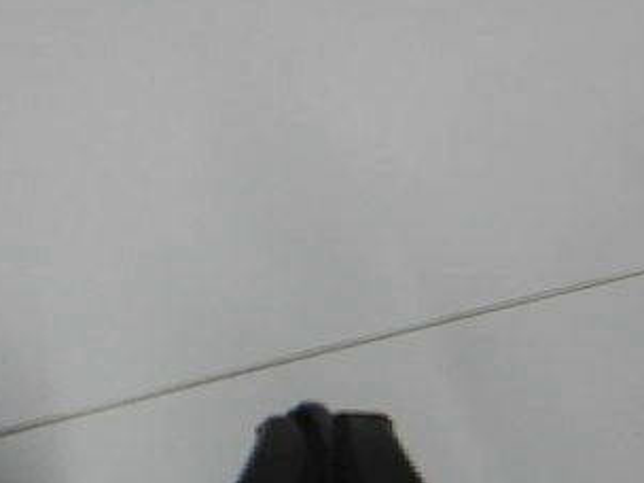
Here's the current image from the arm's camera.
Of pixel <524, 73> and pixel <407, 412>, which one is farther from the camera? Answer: pixel <524, 73>
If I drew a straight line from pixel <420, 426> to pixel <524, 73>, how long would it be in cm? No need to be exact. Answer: 28
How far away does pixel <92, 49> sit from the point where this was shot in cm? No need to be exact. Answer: 72
